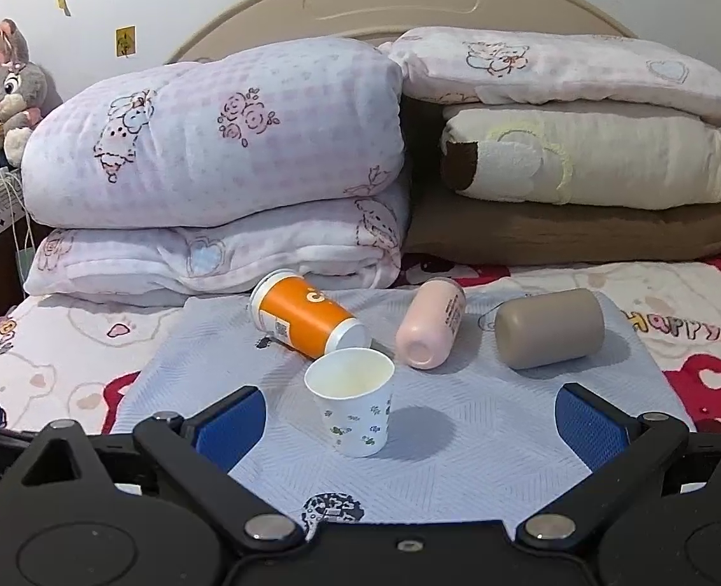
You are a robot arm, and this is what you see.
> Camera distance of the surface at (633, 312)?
approx. 57.5 cm
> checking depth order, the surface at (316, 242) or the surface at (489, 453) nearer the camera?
the surface at (489, 453)
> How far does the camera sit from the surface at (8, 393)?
approx. 52.0 cm
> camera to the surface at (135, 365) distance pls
approx. 59.2 cm
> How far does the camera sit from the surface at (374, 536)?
approx. 5.8 cm
